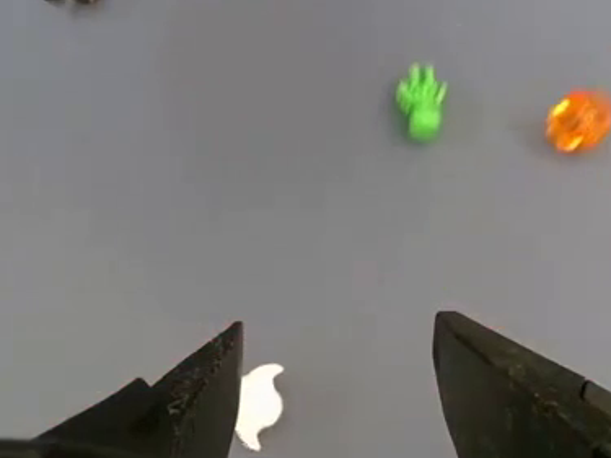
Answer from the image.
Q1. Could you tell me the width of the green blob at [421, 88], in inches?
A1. 0.7 in

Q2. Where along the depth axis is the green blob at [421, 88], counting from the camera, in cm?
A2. 21.9 cm

